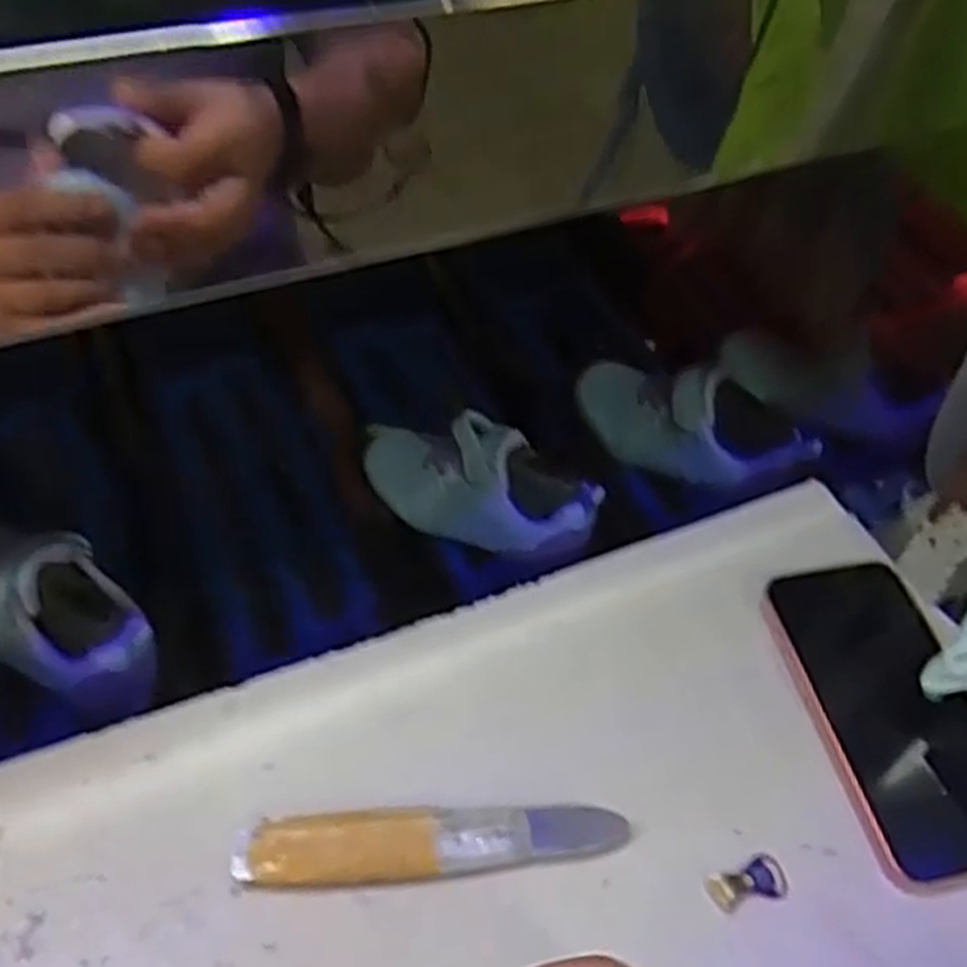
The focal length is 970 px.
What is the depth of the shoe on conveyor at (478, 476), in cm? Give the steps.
Edge pixels: (365, 447), (596, 513)
True size across the line of sight: about 14.8 cm
Apparent size = sqrt((596 - 365)^2 + (513 - 447)^2) = 240 px
Distance from the camera = focal length * true size / apparent size = 970 * 14.8 / 240 = 59.8 cm
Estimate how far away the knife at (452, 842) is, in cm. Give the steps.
Edge pixels: (232, 857), (629, 829)
True size across the line of sight: about 16.9 cm
Apparent size = sqrt((629 - 232)^2 + (857 - 829)^2) = 398 px
Distance from the camera = focal length * true size / apparent size = 970 * 16.9 / 398 = 41.2 cm
